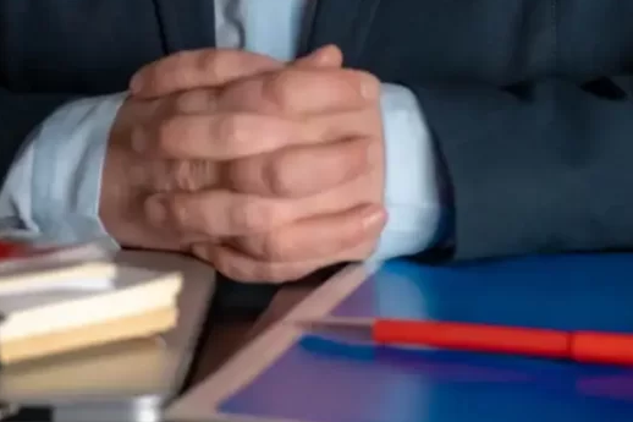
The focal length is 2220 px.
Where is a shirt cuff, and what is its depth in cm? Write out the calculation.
Pixel: (411, 179)
Edge pixels: (401, 87), (417, 255)
Size in the image = √((417 - 401)² + (255 - 87)²) = 169 px
True size ≈ 7.6 cm
Depth = focal length × true size / size in the image = 2220 × 7.6 / 169 = 99.8 cm
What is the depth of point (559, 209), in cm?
99.3
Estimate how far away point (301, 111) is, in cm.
97.9
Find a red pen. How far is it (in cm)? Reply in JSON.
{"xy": [527, 340], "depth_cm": 83.2}
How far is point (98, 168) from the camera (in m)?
1.019
